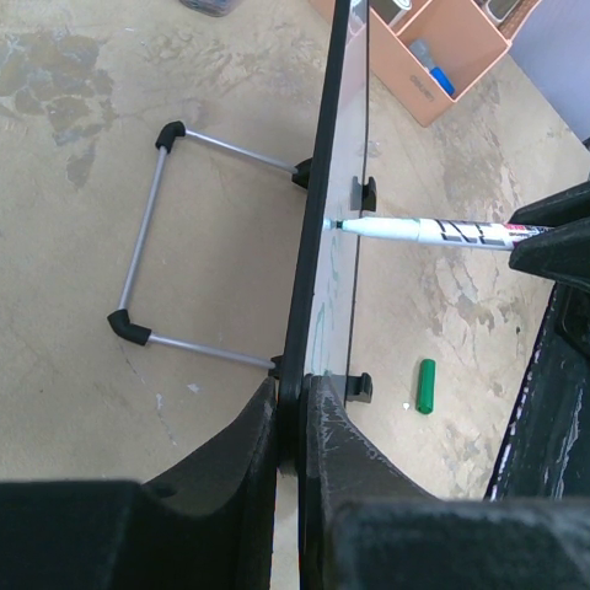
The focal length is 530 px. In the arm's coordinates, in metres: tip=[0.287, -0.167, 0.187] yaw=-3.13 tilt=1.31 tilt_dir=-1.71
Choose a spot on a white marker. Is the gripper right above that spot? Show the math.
White marker: at (471, 234)
Where the gripper would land: (150, 465)
Offset right in the image ~ 0.068 m
Offset up in the image ~ 0.069 m
Image right, in the arm's axes = (cos(yaw), sin(yaw)) = (cos(-3.13), sin(-3.13)) = (-1.000, -0.012)
Image up, in the arm's axes = (-sin(yaw), cos(yaw)) = (0.012, -1.000)
Move = offset right * image right + offset up * image up = 0.068 * (-1.000, -0.012) + 0.069 * (0.012, -1.000) = (-0.067, -0.070) m
Goal = tip + move = (0.287, -0.167) + (-0.067, -0.070) = (0.220, -0.237) m
Distance to move = sqrt((-0.067)**2 + (-0.070)**2) = 0.097 m
Lined up (within 0.02 m)? 0.097 >= 0.02, so no
